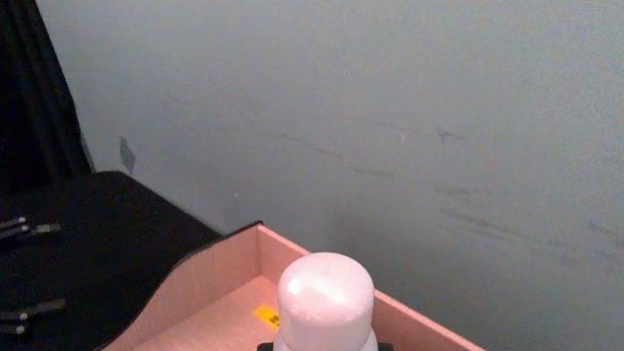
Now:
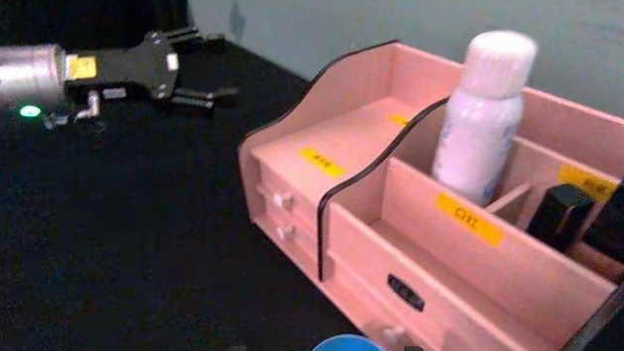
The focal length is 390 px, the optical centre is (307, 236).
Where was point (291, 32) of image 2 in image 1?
[177, 173]
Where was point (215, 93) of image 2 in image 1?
[31, 311]
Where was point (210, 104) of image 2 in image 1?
[22, 327]
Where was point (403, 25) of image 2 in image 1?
[279, 184]
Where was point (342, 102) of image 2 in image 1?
[199, 297]
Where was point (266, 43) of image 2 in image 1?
[156, 180]
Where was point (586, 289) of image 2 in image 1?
out of view
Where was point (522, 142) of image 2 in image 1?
out of view
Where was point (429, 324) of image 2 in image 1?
out of view
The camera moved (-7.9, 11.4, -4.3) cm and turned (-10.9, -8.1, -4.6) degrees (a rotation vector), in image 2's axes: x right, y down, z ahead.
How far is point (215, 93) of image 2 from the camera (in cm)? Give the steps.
Same point in image 1: (31, 311)
Lens distortion: small
With the camera's turn undone = (31, 311) rotated by (10.9, 8.1, 4.6) degrees = (108, 215)
Parallax in y = 215 - 93 = 122 px
Pixels from centre = 215 - 236 = -21 px
Depth = (focal length · move down - pixels from centre · move ahead) / parallax = (390 · 11.4 - (-21) · (-4.3)) / 122 = (4446 - 90.3) / 122 = 4355.7 / 122 = 35.7 cm
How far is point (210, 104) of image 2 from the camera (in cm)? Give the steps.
Same point in image 1: (22, 327)
Lens distortion: small
With the camera's turn undone = (22, 327) rotated by (10.9, 8.1, 4.6) degrees = (101, 228)
Parallax in y = 228 - 104 = 124 px
Pixels from centre = 228 - 236 = -8 px
Depth = (focal length · move down - pixels from centre · move ahead) / parallax = (390 · 11.4 - (-8) · (-4.3)) / 124 = (4446 - 34.4) / 124 = 4411.6 / 124 = 35.6 cm
